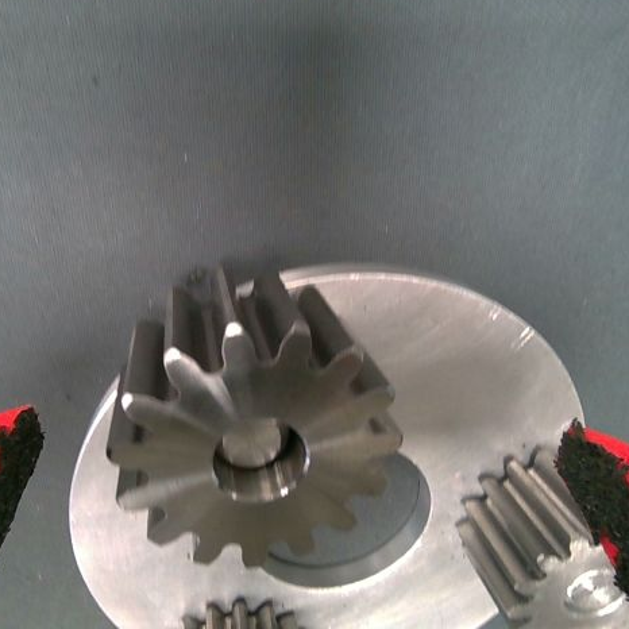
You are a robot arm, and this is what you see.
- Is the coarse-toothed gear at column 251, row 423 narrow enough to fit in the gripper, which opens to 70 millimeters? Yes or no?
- Yes
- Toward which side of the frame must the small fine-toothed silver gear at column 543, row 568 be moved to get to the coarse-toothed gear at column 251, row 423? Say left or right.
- Left
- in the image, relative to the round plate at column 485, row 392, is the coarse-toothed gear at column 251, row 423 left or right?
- Left
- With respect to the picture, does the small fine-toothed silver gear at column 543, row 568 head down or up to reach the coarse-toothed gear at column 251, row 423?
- Up
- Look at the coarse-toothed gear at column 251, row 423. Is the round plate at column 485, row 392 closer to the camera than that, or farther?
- Farther
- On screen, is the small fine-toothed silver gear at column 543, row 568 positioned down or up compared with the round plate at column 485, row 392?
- Down
